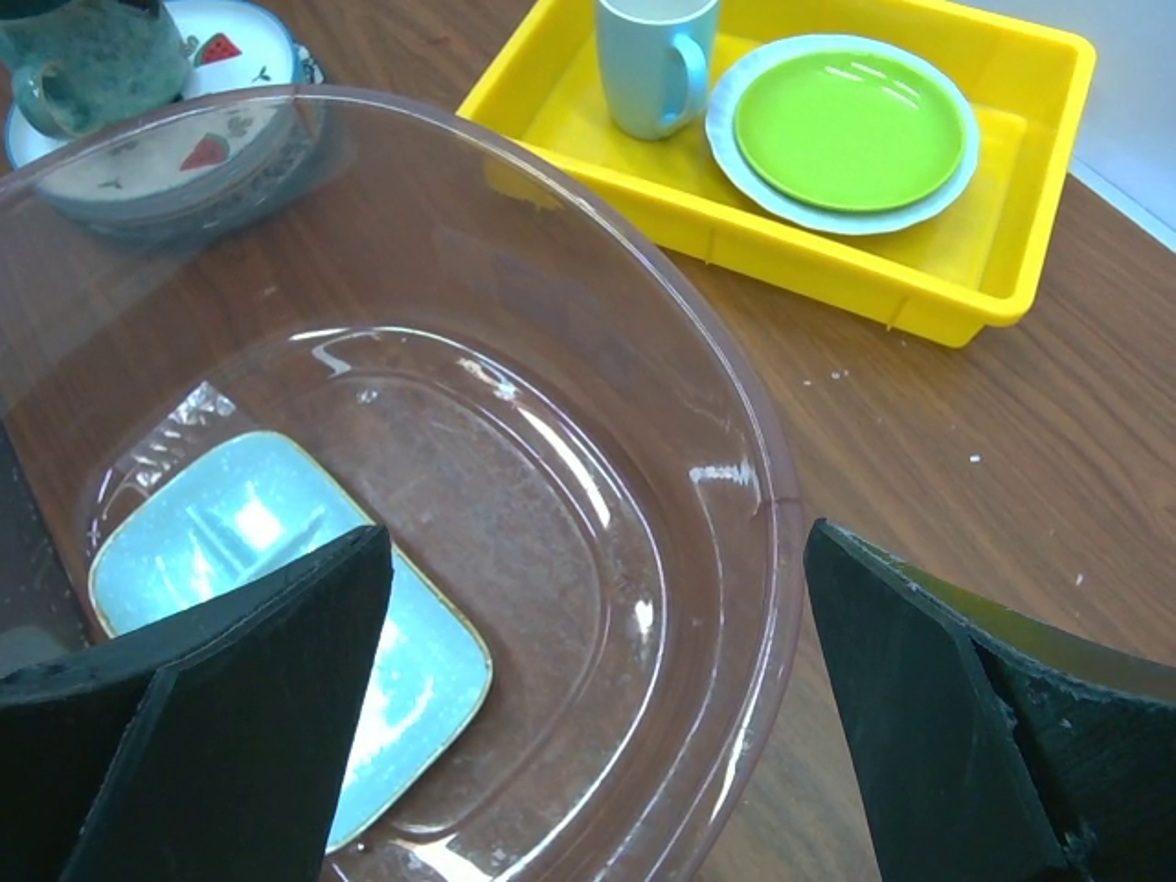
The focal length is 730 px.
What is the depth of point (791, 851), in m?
0.351
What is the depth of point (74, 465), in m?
0.431
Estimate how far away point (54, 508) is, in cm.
42.9
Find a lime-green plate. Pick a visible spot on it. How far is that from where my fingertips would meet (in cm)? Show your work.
Where the fingertips would meet: at (595, 539), depth ≈ 14.9 cm
Lime-green plate: at (848, 129), depth ≈ 48.8 cm
Forward = object depth - fingertip depth = 48.8 - 14.9 = 33.9 cm
Right of the fingertips ≈ 16.8 cm
Down from the fingertips ≈ -23.7 cm
Distance = √(forward² + right² + down²) = √(33.9² + 16.8² + (-23.7)²) = 44.6 cm
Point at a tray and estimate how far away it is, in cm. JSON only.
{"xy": [908, 285], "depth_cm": 41.0}
